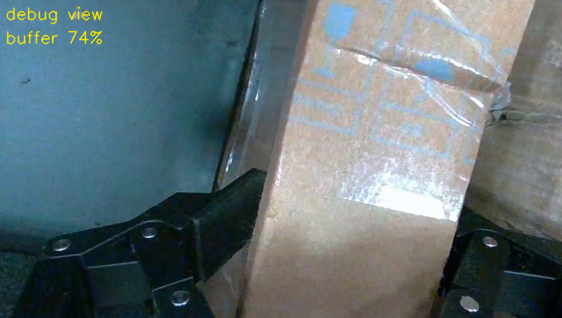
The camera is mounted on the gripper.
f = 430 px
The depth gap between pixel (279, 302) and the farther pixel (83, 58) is 11.5 cm.
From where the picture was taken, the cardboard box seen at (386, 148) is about 11.3 cm away.
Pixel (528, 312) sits 10.9 cm from the camera.
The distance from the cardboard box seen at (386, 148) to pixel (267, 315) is 5.5 cm.
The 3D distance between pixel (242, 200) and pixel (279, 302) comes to 3.2 cm.
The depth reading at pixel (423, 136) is 11.4 cm.
